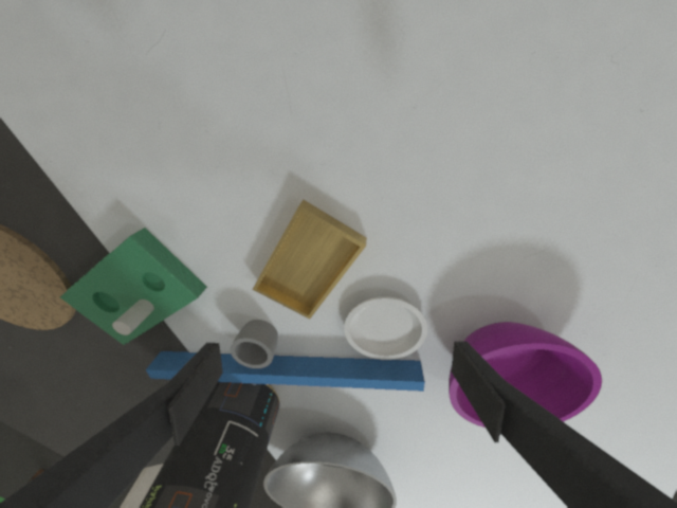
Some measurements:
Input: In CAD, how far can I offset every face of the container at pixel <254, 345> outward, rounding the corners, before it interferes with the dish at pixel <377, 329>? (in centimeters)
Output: 5
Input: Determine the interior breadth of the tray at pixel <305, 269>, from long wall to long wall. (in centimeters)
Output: 4
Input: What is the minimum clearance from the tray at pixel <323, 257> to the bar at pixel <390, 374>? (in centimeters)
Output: 5
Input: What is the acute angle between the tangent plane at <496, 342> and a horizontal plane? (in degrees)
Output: 77
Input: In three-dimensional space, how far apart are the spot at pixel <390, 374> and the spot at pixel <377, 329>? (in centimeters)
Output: 4
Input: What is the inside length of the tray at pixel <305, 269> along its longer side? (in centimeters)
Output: 6
